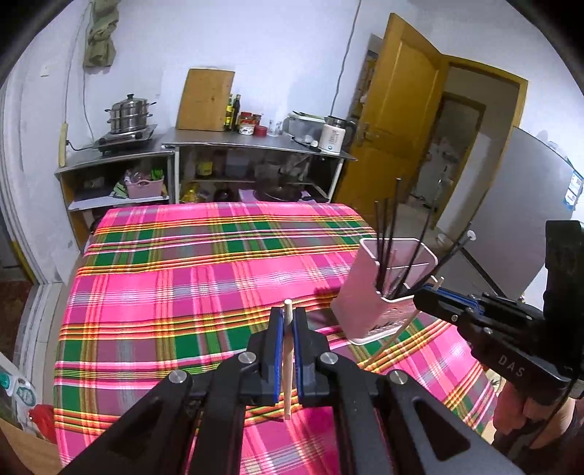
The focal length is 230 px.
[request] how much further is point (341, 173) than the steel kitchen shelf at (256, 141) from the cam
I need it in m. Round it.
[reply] 0.39 m.
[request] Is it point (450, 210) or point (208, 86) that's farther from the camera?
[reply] Point (450, 210).
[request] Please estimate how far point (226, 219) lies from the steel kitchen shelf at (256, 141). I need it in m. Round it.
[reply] 0.88 m.
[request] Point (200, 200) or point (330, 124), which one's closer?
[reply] Point (330, 124).
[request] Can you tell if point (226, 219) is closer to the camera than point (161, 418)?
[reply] No.
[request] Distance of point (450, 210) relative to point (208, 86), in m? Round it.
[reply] 3.12 m.
